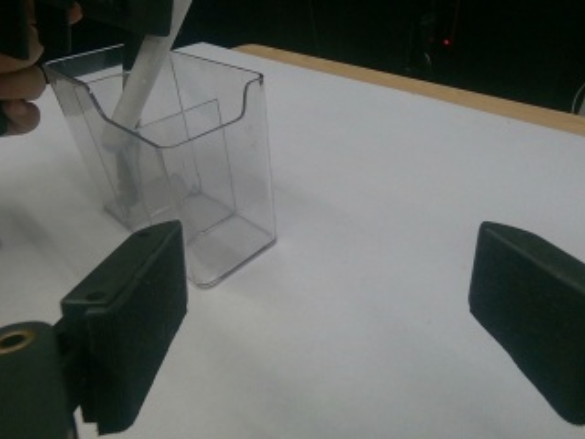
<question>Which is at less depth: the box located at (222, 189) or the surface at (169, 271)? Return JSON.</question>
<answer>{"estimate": "surface at (169, 271)"}</answer>
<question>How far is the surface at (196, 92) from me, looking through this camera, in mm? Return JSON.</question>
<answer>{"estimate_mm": 232}</answer>
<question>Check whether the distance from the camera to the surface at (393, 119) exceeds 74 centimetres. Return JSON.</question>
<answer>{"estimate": false}</answer>
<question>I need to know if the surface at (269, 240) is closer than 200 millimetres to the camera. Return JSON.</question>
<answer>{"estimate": false}</answer>
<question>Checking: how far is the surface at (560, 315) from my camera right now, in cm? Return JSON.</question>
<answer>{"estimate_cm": 6.8}</answer>
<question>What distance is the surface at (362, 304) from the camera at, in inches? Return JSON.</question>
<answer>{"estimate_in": 8.0}</answer>
